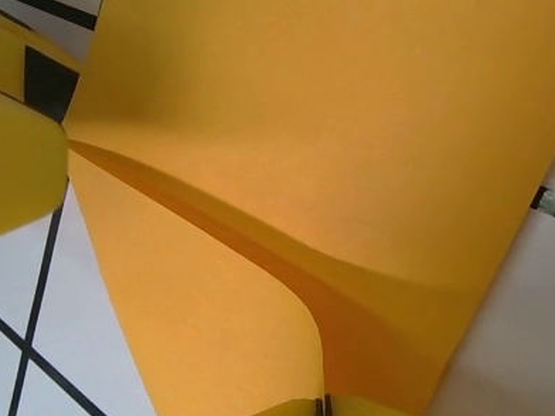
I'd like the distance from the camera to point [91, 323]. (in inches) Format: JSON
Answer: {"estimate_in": 6.2}
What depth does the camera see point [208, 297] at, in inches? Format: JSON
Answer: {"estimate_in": 5.0}
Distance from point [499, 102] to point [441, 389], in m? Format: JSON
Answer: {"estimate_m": 0.053}
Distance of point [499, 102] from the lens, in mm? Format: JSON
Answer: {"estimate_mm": 92}
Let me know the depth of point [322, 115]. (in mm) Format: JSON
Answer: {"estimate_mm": 111}
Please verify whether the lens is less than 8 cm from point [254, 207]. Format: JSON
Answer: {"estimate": false}
